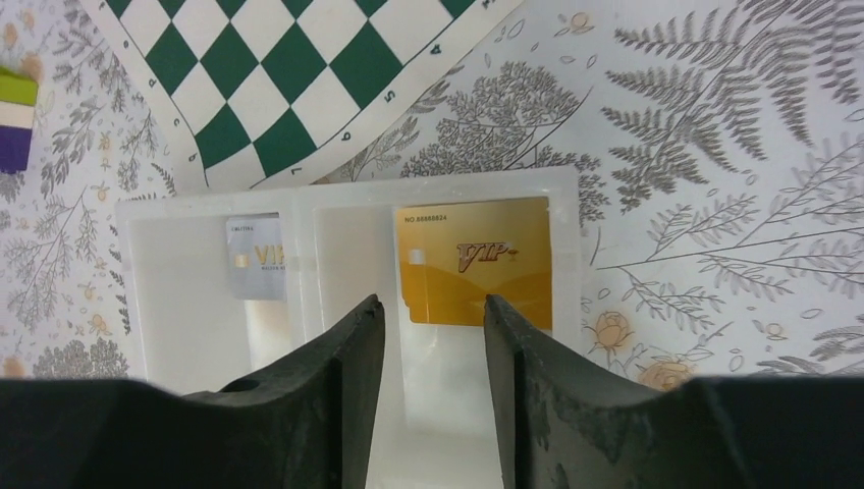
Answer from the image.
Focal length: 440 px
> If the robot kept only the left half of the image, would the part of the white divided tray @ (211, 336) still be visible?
yes
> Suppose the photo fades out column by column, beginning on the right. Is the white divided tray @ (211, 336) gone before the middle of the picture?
no
